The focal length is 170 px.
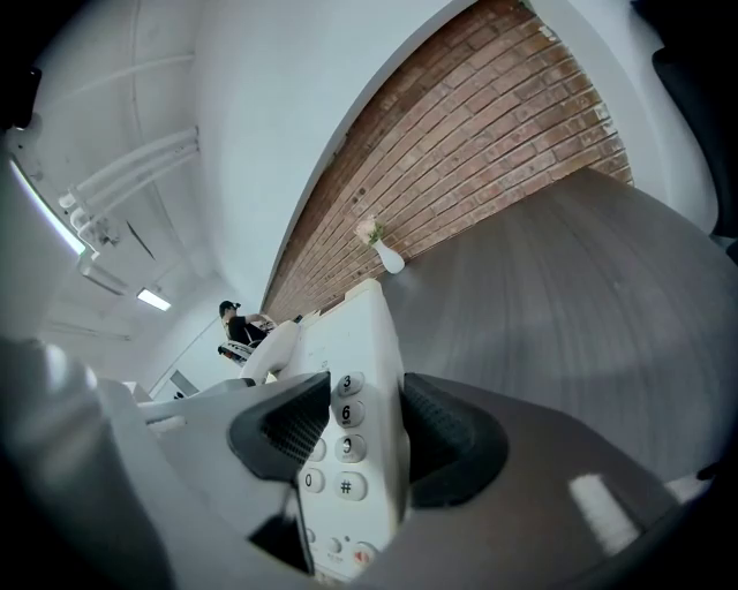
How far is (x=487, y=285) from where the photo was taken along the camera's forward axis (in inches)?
14.60

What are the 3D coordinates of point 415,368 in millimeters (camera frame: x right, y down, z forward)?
(106, 170, 360)

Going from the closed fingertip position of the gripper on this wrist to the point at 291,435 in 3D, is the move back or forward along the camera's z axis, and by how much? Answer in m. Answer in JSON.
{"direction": "back", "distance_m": 0.048}

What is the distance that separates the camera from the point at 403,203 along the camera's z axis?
29.71 inches

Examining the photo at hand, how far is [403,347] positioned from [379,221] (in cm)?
67.6

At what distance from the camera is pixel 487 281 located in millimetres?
378

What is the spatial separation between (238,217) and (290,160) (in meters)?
1.026

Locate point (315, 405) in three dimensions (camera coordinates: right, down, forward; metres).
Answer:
(-0.029, 0.062, 0.084)

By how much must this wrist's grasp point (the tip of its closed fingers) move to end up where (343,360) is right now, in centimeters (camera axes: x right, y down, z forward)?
(-1.0, -0.6, 0.6)

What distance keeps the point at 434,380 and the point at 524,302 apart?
315mm

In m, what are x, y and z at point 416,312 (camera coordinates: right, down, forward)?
(0.150, 0.066, 0.519)

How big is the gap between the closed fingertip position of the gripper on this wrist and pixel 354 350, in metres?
0.015

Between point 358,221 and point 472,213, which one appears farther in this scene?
point 358,221

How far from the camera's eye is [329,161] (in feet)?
2.507

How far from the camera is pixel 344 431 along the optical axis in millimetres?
84

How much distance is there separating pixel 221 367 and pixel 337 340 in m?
4.779

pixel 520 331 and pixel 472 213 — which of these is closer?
pixel 520 331

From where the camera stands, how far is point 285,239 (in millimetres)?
1235

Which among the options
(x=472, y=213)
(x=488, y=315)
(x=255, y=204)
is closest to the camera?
(x=488, y=315)

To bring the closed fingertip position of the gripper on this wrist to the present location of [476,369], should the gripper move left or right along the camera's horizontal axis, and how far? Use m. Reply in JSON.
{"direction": "right", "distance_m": 0.191}

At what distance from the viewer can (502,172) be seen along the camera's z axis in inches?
18.37

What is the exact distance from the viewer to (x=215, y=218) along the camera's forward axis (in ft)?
5.379

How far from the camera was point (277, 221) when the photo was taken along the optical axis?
1.089 m

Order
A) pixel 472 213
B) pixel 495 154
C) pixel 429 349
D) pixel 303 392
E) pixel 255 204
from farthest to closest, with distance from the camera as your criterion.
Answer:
pixel 255 204
pixel 472 213
pixel 495 154
pixel 429 349
pixel 303 392

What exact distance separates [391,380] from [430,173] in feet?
2.546

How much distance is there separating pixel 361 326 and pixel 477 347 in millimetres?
274
